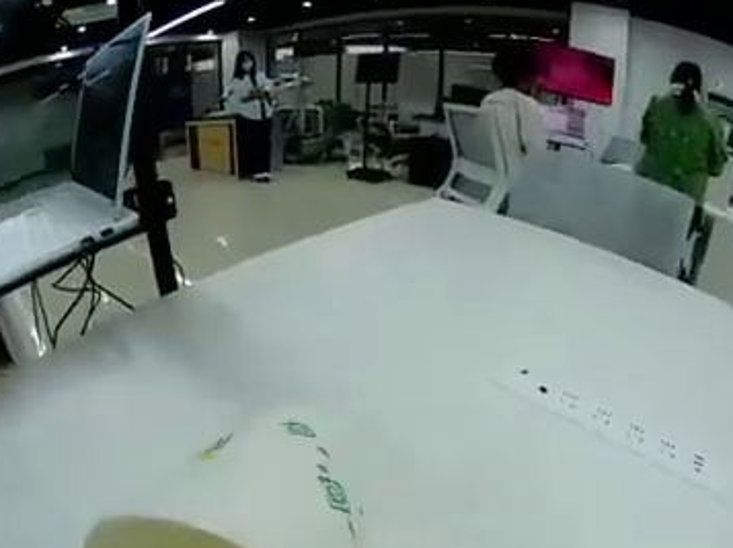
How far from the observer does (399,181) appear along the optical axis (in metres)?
4.351

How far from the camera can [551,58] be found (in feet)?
7.649

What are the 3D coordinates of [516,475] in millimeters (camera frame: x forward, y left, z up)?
(328, -132, -169)

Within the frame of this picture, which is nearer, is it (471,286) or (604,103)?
(471,286)

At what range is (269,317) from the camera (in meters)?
0.555

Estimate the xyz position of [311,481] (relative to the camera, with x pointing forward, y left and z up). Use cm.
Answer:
(9.9, 1.4, -5.2)

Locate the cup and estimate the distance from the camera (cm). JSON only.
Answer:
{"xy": [226, 532], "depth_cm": 6.8}

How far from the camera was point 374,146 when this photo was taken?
16.314 ft

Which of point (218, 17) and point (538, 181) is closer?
point (538, 181)

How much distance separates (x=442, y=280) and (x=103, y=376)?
50.7cm

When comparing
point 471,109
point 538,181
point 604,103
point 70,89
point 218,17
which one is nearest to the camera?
point 538,181

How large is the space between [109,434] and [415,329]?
0.377 m

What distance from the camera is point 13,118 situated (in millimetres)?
3876

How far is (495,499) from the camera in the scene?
303mm

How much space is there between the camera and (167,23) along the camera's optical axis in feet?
15.941

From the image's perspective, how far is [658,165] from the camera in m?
1.745

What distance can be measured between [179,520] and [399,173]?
177.23 inches

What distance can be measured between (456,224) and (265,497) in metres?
0.918
